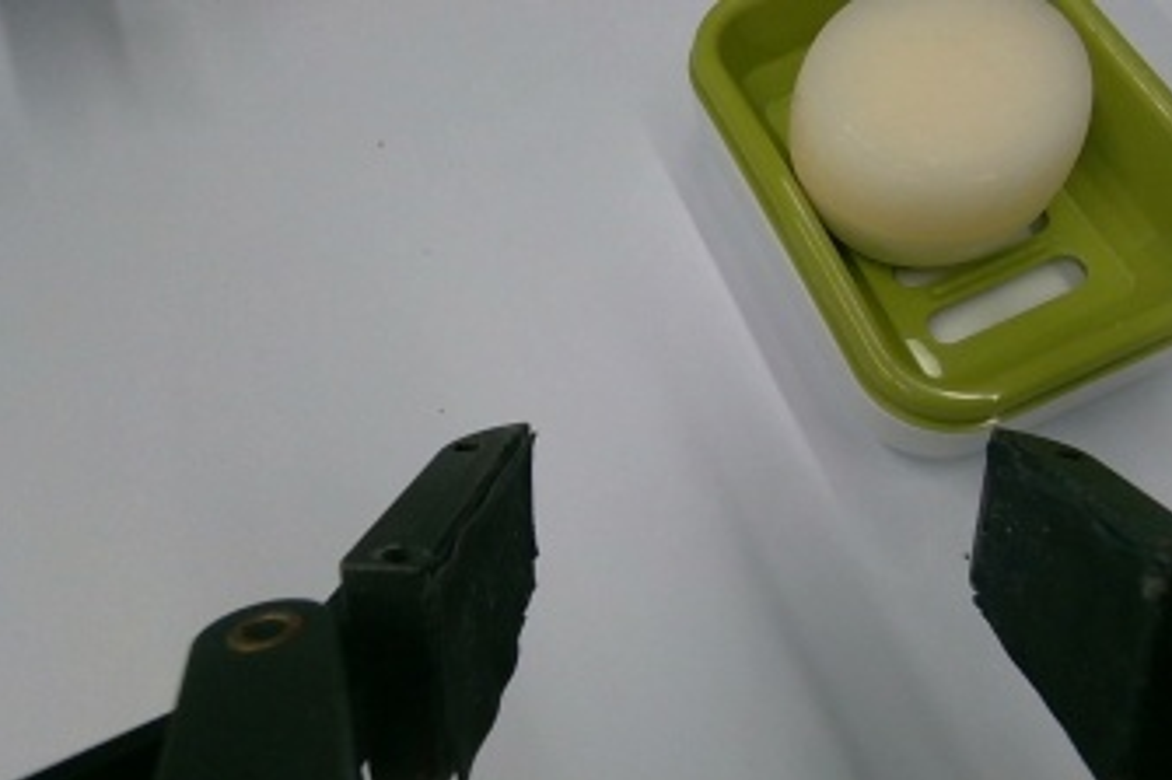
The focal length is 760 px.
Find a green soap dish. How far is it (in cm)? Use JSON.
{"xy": [1138, 264], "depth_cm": 18.2}
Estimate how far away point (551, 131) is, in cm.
23.3
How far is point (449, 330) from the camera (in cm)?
21.3
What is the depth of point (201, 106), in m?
0.26
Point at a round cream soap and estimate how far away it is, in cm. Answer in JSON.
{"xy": [942, 99], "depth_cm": 16.4}
